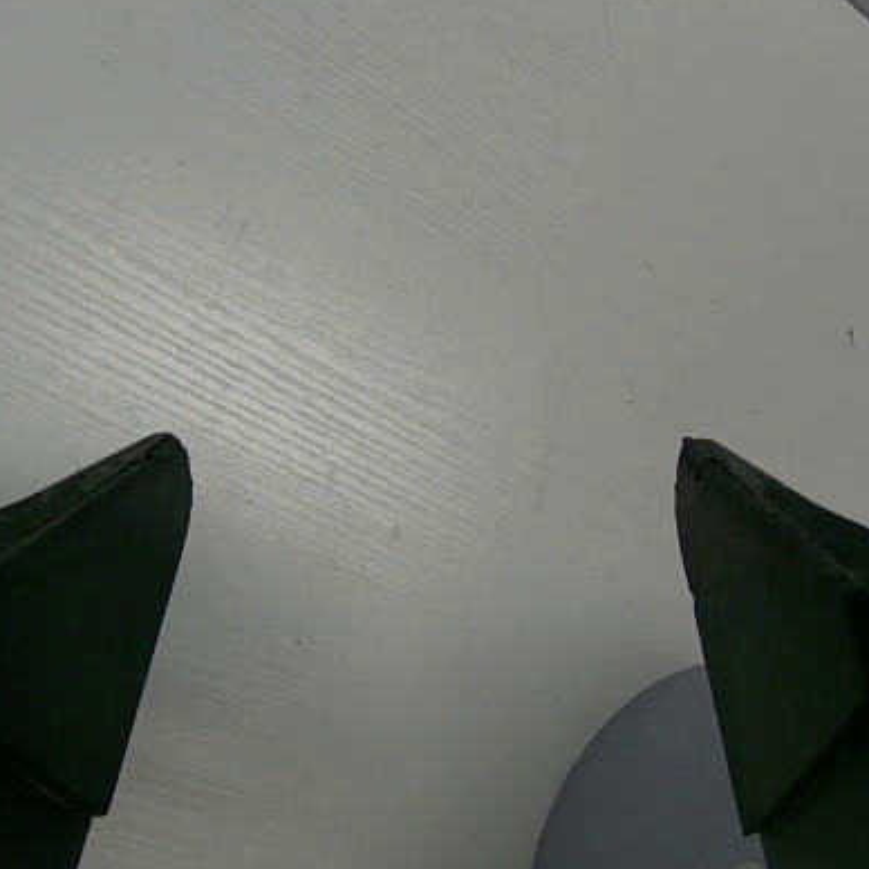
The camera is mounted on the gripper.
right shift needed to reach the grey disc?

Yes

